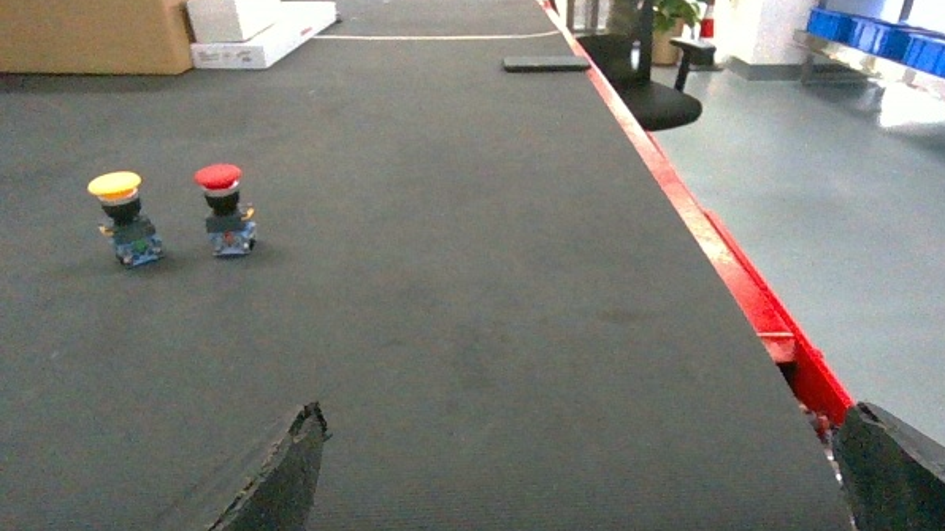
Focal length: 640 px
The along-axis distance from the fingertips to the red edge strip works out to 291 millimetres.
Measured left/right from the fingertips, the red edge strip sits 203 millimetres to the right.
